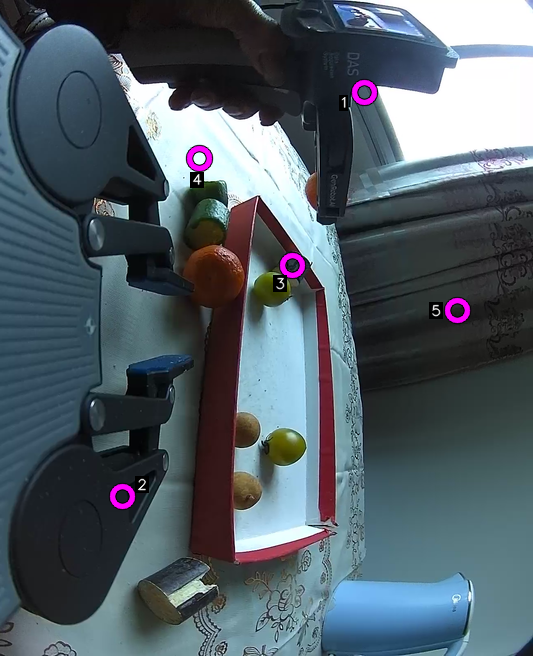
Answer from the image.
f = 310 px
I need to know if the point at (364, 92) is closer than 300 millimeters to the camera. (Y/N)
N
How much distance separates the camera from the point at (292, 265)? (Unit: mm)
Somewhere near 338 millimeters.
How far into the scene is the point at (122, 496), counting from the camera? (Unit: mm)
About 60 millimeters from the camera.
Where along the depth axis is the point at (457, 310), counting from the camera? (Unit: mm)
It's roughly 1025 millimeters from the lens.
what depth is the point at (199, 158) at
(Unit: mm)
Approximately 270 millimeters.
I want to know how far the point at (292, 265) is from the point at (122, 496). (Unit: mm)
Roughly 307 millimeters.
